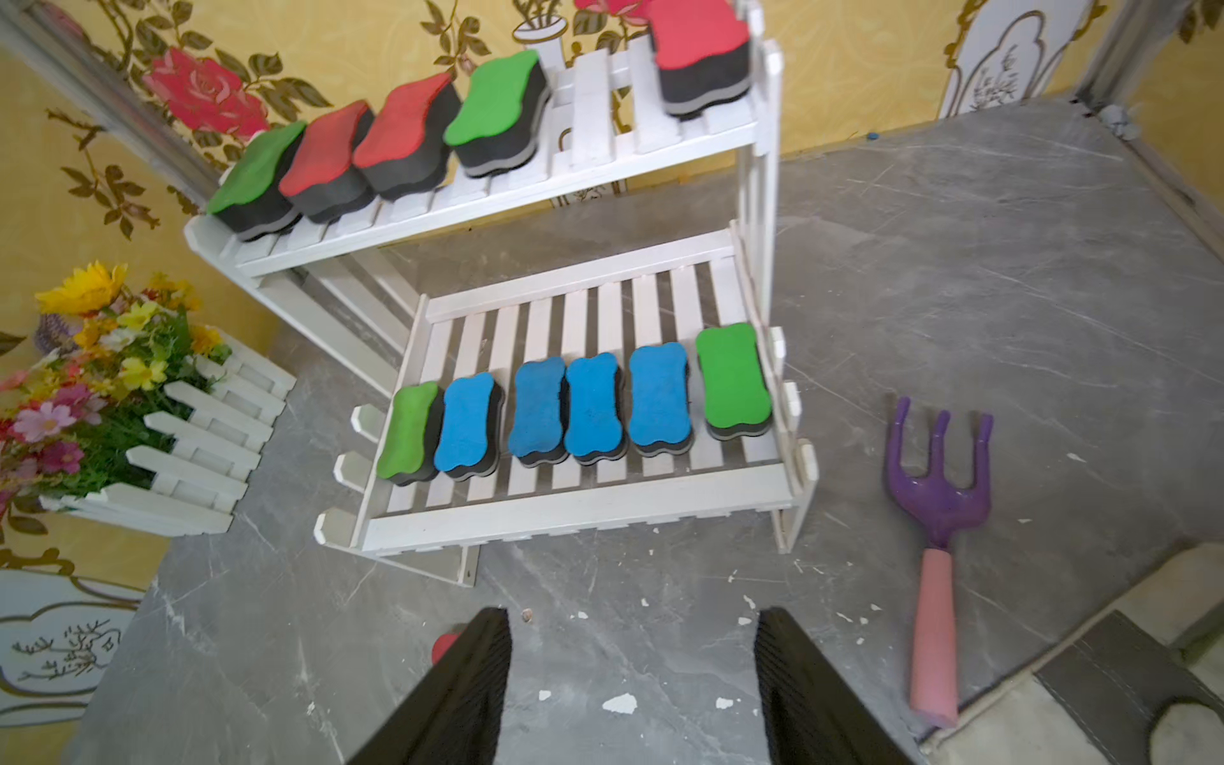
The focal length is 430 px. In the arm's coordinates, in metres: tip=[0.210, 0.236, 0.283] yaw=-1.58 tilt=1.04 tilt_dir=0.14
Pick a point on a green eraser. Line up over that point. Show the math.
Green eraser: at (737, 402)
Spot straight below the gripper: (716, 660)
Error right in the image ≈ 0.036 m
Error up in the image ≈ 0.120 m
Image right, in the arm's axes = (cos(yaw), sin(yaw)) = (cos(-1.58), sin(-1.58)) = (-0.009, -1.000)
Image up, in the arm's axes = (-sin(yaw), cos(yaw)) = (1.000, -0.009)
Move = error right × image right + error up × image up = 0.036 × (-0.009, -1.000) + 0.120 × (1.000, -0.009) = (0.120, -0.037) m
Goal = tip + move = (0.210, 0.236) + (0.120, -0.037) = (0.330, 0.199) m
Distance to move = √(0.120² + (-0.037)²) = 0.126 m
Already lined up (within 0.02 m)? 0.126 ≥ 0.02, so no
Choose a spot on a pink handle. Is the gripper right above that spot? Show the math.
Pink handle: at (932, 681)
Spot straight below the gripper: (716, 660)
Error right in the image ≈ 0.137 m
Error up in the image ≈ -0.012 m
Image right, in the arm's axes = (cos(yaw), sin(yaw)) = (cos(-1.58), sin(-1.58)) = (-0.009, -1.000)
Image up, in the arm's axes = (-sin(yaw), cos(yaw)) = (1.000, -0.009)
Move = error right × image right + error up × image up = 0.137 × (-0.009, -1.000) + (-0.012) × (1.000, -0.009) = (-0.013, -0.137) m
Goal = tip + move = (0.210, 0.236) + (-0.013, -0.137) = (0.197, 0.099) m
Distance to move = √((-0.013)² + (-0.137)²) = 0.138 m
Lined up (within 0.02 m)? 0.138 ≥ 0.02, so no
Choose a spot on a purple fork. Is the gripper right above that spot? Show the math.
Purple fork: at (950, 508)
Spot straight below the gripper: (716, 660)
Error right in the image ≈ 0.189 m
Error up in the image ≈ 0.095 m
Image right, in the arm's axes = (cos(yaw), sin(yaw)) = (cos(-1.58), sin(-1.58)) = (-0.009, -1.000)
Image up, in the arm's axes = (-sin(yaw), cos(yaw)) = (1.000, -0.009)
Move = error right × image right + error up × image up = 0.189 × (-0.009, -1.000) + 0.095 × (1.000, -0.009) = (0.093, -0.190) m
Goal = tip + move = (0.210, 0.236) + (0.093, -0.190) = (0.303, 0.046) m
Distance to move = √(0.093² + (-0.190)²) = 0.212 m
Lined up (within 0.02 m)? 0.212 ≥ 0.02, so no
